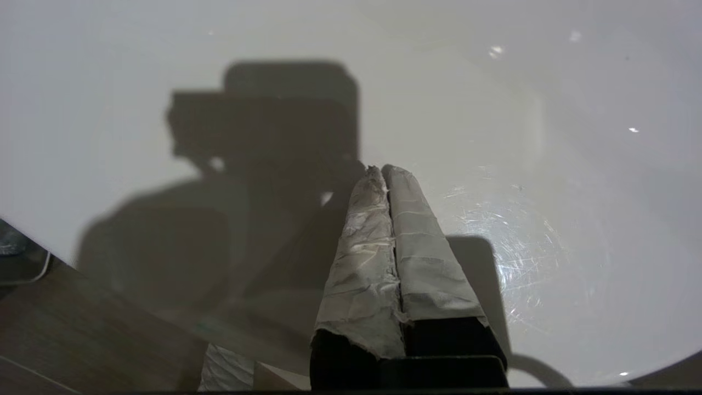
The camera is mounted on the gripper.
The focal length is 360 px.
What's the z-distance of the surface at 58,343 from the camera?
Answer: 49.3 centimeters.
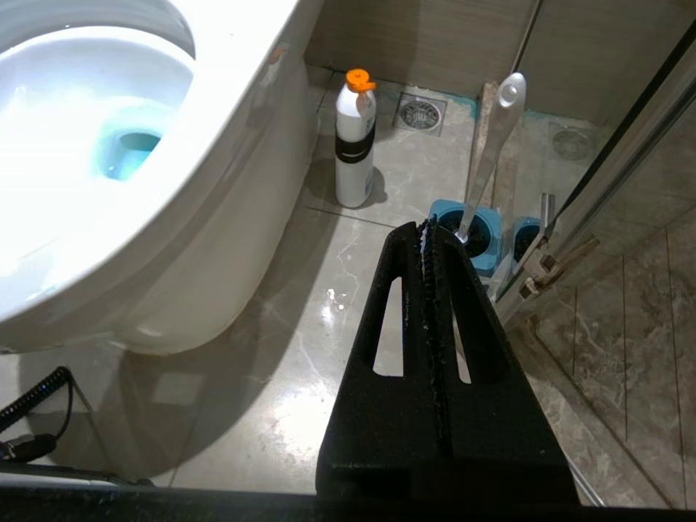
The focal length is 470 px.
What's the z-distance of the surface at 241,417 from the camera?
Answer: 67.6 centimeters.
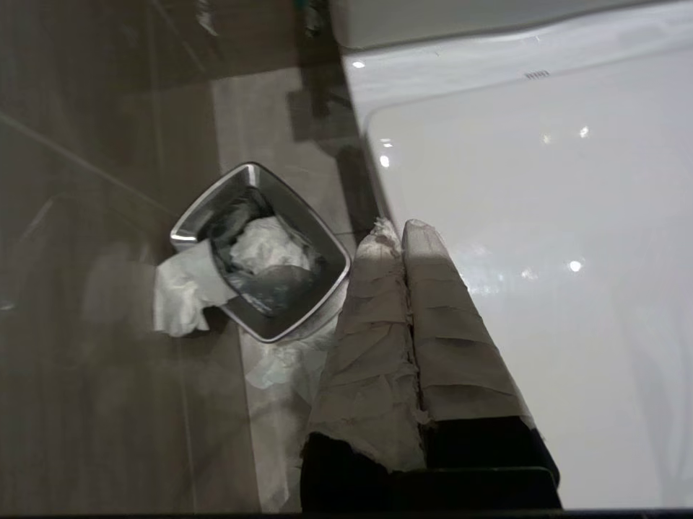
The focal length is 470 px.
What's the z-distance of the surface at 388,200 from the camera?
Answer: 45.9 centimeters.
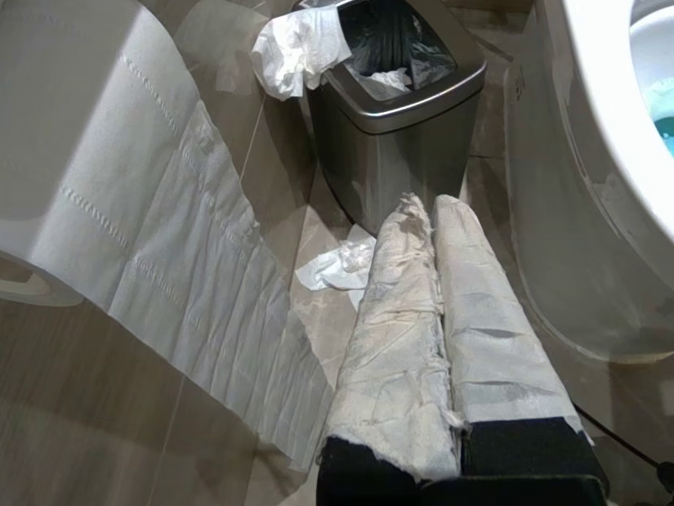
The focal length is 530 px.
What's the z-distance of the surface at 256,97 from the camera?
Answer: 58.6 centimeters.
